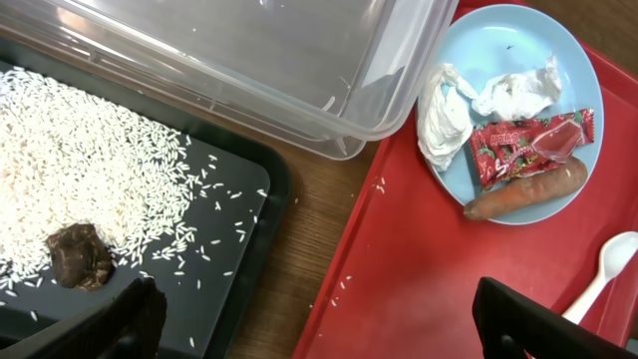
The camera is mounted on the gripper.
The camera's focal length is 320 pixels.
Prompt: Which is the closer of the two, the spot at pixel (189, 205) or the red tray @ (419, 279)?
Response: The spot at pixel (189, 205)

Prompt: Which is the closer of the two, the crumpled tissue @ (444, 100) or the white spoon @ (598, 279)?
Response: The crumpled tissue

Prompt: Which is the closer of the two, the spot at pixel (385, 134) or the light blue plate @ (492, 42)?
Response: The spot at pixel (385, 134)

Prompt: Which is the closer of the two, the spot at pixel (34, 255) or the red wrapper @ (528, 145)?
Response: The spot at pixel (34, 255)

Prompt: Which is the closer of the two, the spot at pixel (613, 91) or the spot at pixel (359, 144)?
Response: The spot at pixel (359, 144)

